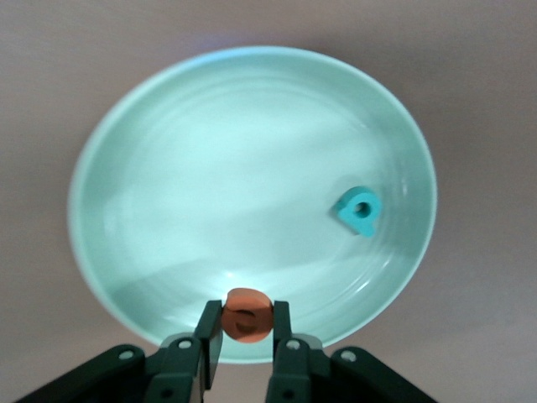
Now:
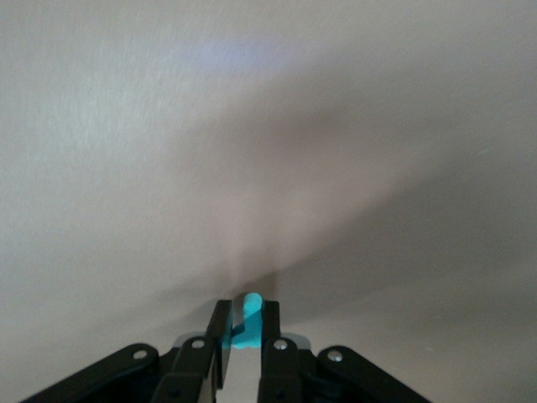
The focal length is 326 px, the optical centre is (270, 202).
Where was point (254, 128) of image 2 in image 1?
out of view
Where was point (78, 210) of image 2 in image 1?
out of view
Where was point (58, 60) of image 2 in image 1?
out of view
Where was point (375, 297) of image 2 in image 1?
out of view
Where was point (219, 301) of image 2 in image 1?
on the gripper
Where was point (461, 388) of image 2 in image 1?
out of view
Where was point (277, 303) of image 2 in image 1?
on the gripper
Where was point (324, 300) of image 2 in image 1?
out of view
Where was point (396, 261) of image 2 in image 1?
out of view
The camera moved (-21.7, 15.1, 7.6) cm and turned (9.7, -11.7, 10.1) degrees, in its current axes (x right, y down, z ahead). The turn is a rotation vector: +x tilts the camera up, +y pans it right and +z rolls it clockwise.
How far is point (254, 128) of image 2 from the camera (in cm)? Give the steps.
In image 1: out of view, so can't triangulate
Estimated depth: about 14.3 cm
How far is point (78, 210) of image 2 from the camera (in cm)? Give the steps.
In image 1: out of view, so can't triangulate
Estimated depth: about 15.4 cm
